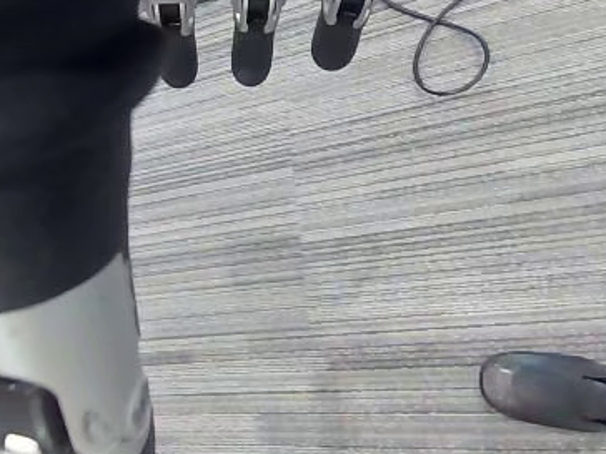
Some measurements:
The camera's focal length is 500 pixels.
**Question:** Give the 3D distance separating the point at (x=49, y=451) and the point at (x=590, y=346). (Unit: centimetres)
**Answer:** 60.2 centimeters.

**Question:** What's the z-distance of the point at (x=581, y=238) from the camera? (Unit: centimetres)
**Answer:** 59.4 centimeters.

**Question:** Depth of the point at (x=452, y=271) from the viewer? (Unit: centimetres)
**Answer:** 61.6 centimeters.

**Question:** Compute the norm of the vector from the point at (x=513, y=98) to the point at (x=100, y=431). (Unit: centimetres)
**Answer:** 64.6 centimeters.

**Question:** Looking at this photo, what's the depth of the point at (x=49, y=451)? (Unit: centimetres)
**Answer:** 7.1 centimeters.

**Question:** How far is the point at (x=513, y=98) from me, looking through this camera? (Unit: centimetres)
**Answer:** 63.4 centimeters.

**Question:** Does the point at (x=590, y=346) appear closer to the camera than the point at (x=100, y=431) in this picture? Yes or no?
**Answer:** No.

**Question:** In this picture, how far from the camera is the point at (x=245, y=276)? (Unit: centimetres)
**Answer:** 67.7 centimeters.

